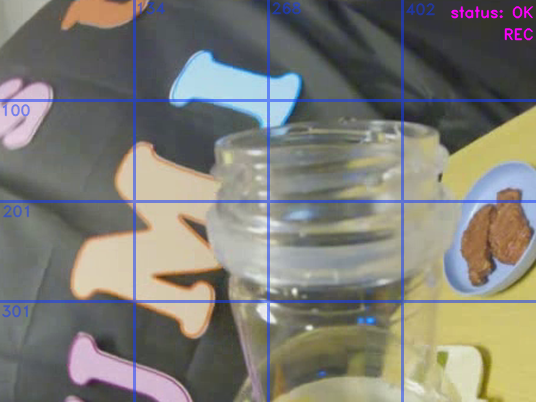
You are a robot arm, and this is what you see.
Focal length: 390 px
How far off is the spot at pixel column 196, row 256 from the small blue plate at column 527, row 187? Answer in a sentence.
The distance from the small blue plate at column 527, row 187 to the spot at pixel column 196, row 256 is 55.4 centimeters.
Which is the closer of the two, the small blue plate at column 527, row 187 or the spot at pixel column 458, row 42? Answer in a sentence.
Of the two, the small blue plate at column 527, row 187 and the spot at pixel column 458, row 42, the one nearest the camera is the small blue plate at column 527, row 187.
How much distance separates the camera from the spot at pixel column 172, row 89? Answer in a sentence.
The estimated depth of the spot at pixel column 172, row 89 from the camera is 83.4 centimeters.
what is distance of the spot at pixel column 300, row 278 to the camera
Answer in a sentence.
The depth at the spot at pixel column 300, row 278 is 6.7 centimeters.
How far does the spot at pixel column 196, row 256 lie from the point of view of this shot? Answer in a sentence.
Measured from the camera, the spot at pixel column 196, row 256 is 70.6 centimeters away.
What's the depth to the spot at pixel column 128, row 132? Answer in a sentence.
The z-distance from the camera to the spot at pixel column 128, row 132 is 79.1 centimeters.
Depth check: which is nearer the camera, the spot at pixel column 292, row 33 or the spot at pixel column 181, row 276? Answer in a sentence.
Comparing the spot at pixel column 292, row 33 and the spot at pixel column 181, row 276, the smaller distance from the camera belongs to the spot at pixel column 181, row 276.
